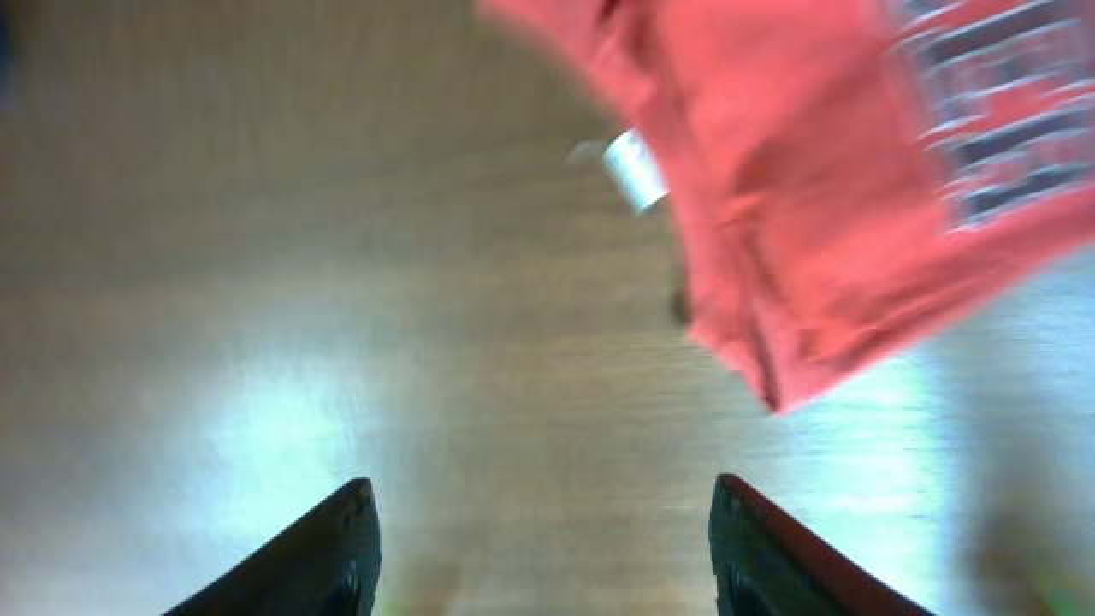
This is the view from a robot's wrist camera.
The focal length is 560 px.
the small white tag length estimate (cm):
3.2
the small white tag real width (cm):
1.8
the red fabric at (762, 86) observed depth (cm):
19.5
